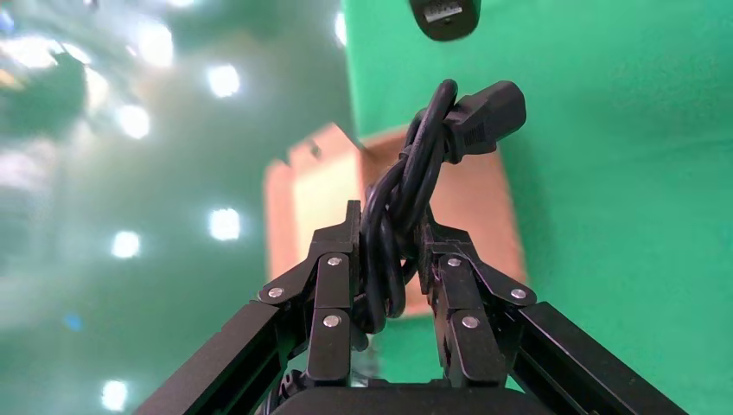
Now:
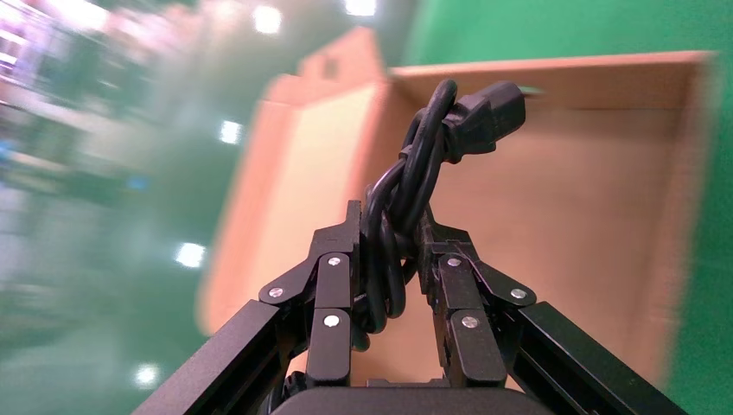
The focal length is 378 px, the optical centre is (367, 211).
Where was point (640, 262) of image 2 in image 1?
[512, 184]
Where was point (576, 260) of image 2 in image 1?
[486, 194]
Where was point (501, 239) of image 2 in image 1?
[450, 197]
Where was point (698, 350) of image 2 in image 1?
[544, 211]
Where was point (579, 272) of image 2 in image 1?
[489, 198]
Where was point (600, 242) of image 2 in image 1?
[493, 182]
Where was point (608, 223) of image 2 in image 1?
[493, 172]
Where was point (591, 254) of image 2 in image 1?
[491, 188]
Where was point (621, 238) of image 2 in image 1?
[500, 177]
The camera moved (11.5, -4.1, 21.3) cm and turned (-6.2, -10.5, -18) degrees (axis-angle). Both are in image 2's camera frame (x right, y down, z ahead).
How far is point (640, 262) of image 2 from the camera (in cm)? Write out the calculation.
Same point in image 1: (512, 184)
Lens distortion: small
Without the rotation = (512, 184) rotated by (6.2, 10.5, 18) degrees = (607, 201)
Shift in y = 201 - 262 = -61 px
Pixels from centre = 201 - 211 = -10 px
Depth = (focal length * move down - pixels from centre * move ahead) / shift = (378 * (-4.1) - (-10) * 21.3) / (-61) = (-1549.8 - (-213)) / (-61) = -1336.8 / (-61) = 21.9 cm
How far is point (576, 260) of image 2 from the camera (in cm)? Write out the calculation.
Same point in image 1: (486, 194)
Lens distortion: small
Without the rotation = (486, 194) rotated by (6.2, 10.5, 18) degrees = (574, 203)
Shift in y = 203 - 260 = -57 px
Pixels from centre = 203 - 211 = -8 px
Depth = (focal length * move down - pixels from centre * move ahead) / shift = (378 * (-4.1) - (-8) * 21.3) / (-57) = (-1549.8 - (-170.4)) / (-57) = -1379.4 / (-57) = 24.2 cm
